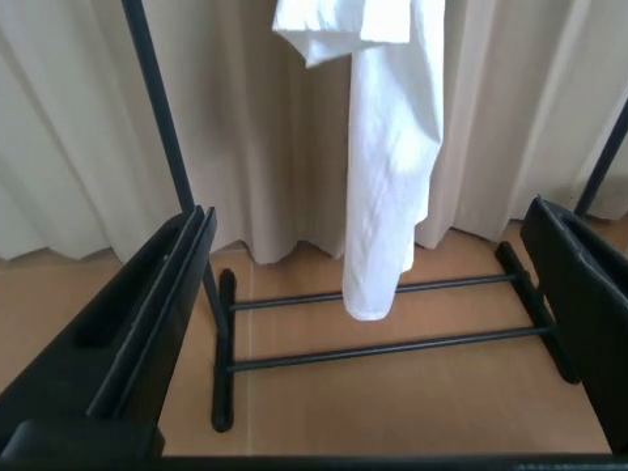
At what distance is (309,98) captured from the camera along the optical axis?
90.9 cm

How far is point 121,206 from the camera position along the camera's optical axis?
1.055 meters

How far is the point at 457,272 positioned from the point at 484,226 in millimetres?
167

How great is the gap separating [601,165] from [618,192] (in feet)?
1.741

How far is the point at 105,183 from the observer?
3.284ft

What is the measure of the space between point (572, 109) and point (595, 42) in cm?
15.6

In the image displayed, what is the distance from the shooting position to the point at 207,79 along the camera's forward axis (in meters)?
0.855

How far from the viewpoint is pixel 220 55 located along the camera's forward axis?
813 mm

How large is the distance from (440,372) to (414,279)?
0.276 metres

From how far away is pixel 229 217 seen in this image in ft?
3.684

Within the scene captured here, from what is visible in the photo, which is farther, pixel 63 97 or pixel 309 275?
pixel 309 275

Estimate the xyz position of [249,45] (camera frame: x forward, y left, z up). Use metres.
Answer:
(0.799, 0.120, 0.355)

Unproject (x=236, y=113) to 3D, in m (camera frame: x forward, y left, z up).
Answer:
(0.878, 0.158, 0.250)

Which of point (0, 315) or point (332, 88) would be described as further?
point (0, 315)

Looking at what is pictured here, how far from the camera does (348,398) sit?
0.903 meters

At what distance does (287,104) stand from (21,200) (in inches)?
26.88

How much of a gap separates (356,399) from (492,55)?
80.3cm

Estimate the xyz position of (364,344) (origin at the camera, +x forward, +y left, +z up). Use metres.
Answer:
(1.002, -0.119, -0.258)

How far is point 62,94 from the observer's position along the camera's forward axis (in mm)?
844

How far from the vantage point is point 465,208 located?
3.918 feet

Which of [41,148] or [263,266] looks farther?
[263,266]
